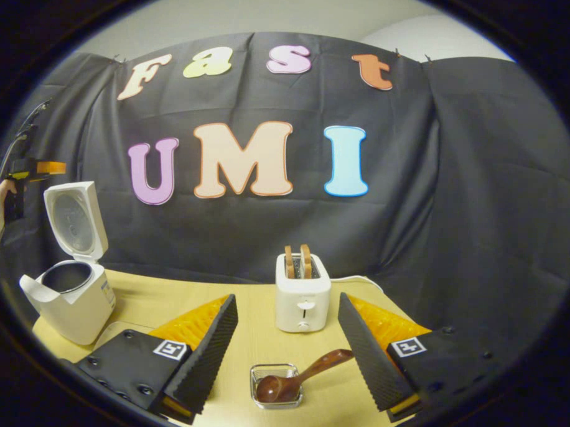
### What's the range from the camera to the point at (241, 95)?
About 618mm

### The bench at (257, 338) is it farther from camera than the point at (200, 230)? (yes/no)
No

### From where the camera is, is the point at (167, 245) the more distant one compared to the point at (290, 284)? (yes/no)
Yes

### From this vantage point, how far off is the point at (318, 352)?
About 343mm

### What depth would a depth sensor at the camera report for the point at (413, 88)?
About 596mm

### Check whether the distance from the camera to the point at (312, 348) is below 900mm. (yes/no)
Yes

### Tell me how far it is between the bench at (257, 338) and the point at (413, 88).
About 1230mm

